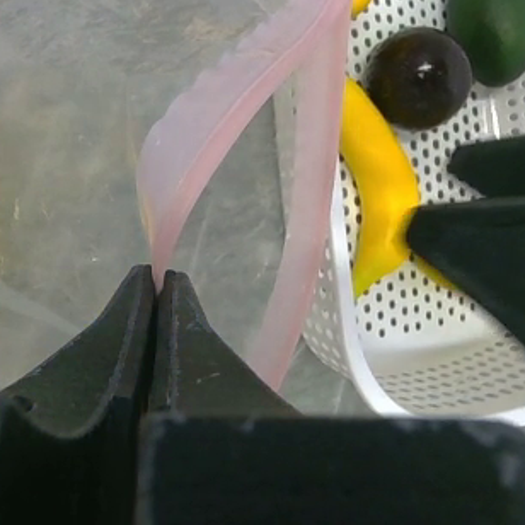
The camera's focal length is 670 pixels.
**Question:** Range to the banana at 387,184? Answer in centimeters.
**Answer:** ~41.2 cm.

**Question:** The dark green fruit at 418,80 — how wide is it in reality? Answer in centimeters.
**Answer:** ~6.1 cm.

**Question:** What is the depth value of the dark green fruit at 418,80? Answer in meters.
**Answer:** ~0.408 m.

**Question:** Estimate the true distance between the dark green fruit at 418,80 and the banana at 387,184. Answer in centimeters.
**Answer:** ~6.6 cm.

